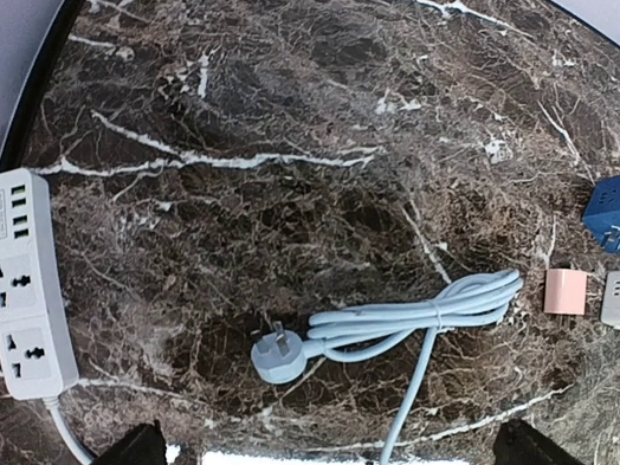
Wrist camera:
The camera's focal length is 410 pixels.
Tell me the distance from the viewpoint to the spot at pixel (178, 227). 0.283 m
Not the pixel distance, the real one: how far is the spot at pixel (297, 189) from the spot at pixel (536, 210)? 0.233 m
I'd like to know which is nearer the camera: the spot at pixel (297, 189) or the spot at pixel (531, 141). The spot at pixel (297, 189)
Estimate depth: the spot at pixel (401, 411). 0.268 m
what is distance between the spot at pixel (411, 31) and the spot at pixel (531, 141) 0.162 m
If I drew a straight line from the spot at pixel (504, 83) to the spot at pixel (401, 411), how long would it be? 0.325 m
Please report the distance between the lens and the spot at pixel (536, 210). 0.352 m
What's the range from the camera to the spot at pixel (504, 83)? 0.363 m
